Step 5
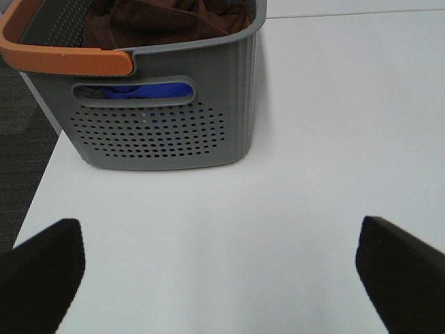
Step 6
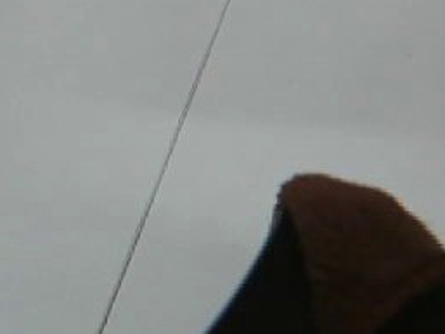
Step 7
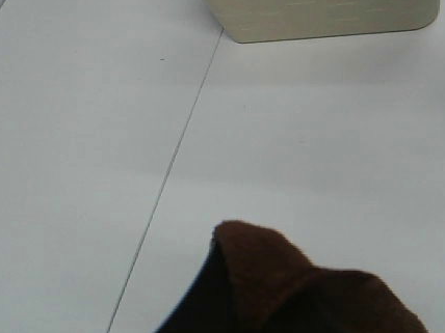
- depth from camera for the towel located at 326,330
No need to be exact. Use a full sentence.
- The distance from the camera to the towel located at 326,330 is 0.08 metres.
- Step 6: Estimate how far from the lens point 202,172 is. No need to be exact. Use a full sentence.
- The depth of point 202,172 is 0.72 metres.
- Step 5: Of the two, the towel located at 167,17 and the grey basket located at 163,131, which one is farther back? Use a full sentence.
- Of the towel located at 167,17 and the grey basket located at 163,131, the one farther from the camera is the towel.
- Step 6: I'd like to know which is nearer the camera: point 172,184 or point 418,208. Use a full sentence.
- Measured from the camera, the closer of point 172,184 and point 418,208 is point 418,208.
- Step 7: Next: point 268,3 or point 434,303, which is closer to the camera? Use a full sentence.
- From the camera's viewpoint, the closer of point 268,3 and point 434,303 is point 434,303.
